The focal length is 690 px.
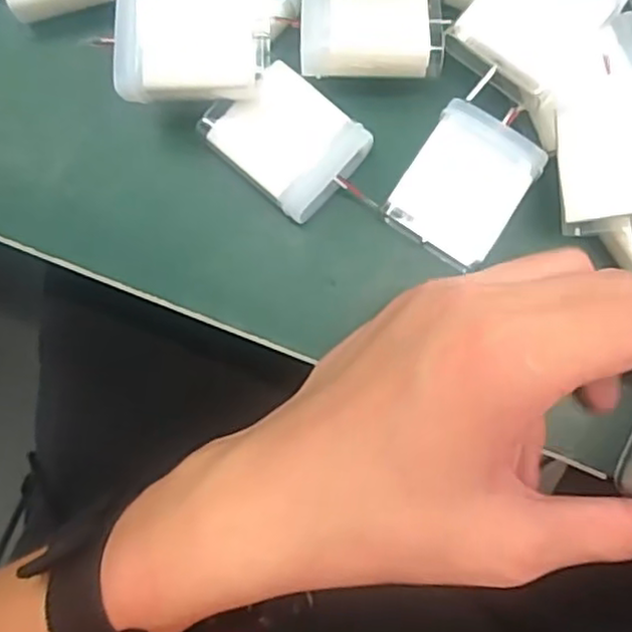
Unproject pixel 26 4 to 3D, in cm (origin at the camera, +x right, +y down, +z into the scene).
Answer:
(-11.1, -11.9, 26.0)

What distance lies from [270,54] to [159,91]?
4.3 cm

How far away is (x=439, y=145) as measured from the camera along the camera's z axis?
0.795ft

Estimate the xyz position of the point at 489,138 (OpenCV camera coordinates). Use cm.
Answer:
(6.2, -6.4, 24.1)

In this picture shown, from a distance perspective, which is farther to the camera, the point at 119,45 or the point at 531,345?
the point at 119,45

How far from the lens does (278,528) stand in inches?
7.98

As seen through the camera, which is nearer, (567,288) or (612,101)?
(567,288)

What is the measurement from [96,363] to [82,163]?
0.142 metres

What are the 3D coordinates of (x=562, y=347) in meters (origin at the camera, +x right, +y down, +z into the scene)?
(0.066, 0.008, 0.183)

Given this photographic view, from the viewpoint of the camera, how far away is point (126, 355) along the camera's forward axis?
1.213 ft

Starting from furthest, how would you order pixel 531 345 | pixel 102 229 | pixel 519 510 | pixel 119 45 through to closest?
pixel 102 229, pixel 119 45, pixel 519 510, pixel 531 345

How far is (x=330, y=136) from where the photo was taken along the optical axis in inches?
9.64

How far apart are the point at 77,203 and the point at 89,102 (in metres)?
0.039

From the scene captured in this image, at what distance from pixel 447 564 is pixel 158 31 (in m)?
0.193

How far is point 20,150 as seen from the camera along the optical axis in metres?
0.267

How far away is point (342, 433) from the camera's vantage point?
8.03 inches

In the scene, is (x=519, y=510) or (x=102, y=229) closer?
(x=519, y=510)

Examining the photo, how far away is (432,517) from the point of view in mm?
195

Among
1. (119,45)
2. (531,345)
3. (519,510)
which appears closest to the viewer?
(531,345)

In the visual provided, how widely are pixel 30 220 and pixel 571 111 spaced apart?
200 mm

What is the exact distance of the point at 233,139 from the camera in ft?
0.807

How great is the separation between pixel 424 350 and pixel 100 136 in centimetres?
15.4

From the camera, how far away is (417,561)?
0.656ft
